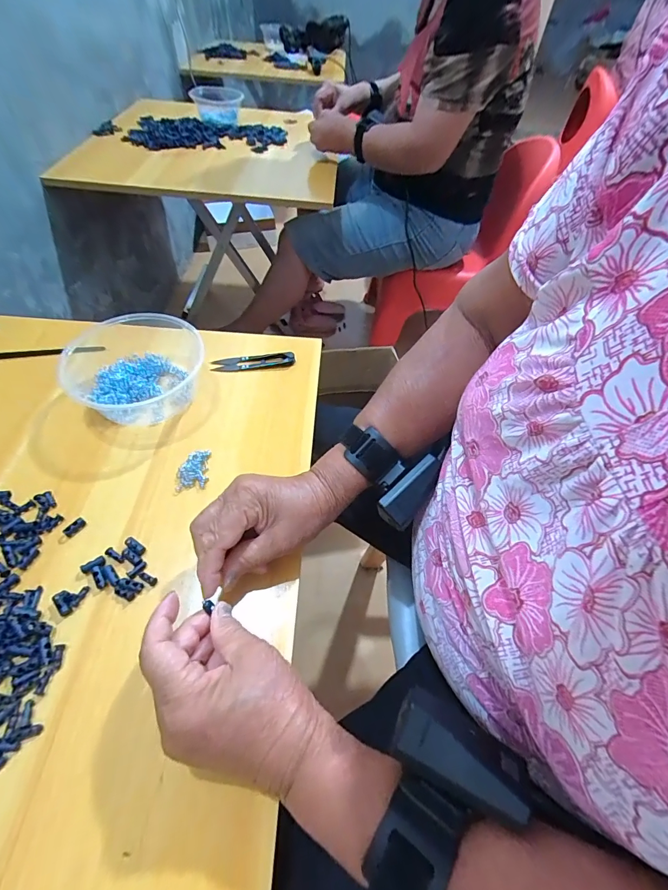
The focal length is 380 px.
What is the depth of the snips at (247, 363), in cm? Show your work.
Edge pixels: (211, 366), (295, 358)
Physical size ≈ 10.7 cm
Size in the image = √((295 − 211)² + (366 − 358)²) = 84 px
Distance = focal length × physical size ÷ size in the image = 380 × 10.7 ÷ 84 = 48.4 cm
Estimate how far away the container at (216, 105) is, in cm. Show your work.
Edge pixels: (189, 95), (243, 95)
Physical size ≈ 14.7 cm
Size in the image = 243 − 189 = 54 px
Distance = focal length × physical size ÷ size in the image = 380 × 14.7 ÷ 54 = 103.4 cm
